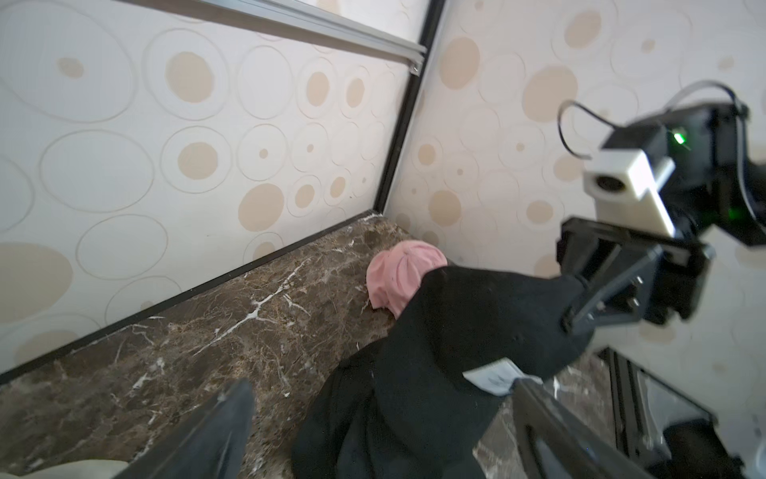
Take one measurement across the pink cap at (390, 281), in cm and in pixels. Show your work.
Real size: about 17.5 cm
Edges: (370, 303), (427, 243)
Size in the image = sqrt((427 - 370)^2 + (303 - 243)^2) = 83 px
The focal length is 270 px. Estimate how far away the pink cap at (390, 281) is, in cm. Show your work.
Distance from the camera = focal length * real size / size in the image = 270 * 17.5 / 83 = 56.9 cm
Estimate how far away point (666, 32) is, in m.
0.467
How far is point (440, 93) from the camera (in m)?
0.721
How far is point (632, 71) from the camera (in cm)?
50.5
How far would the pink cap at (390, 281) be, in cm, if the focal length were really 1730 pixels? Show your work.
Distance from the camera = focal length * real size / size in the image = 1730 * 17.5 / 83 = 364.8 cm
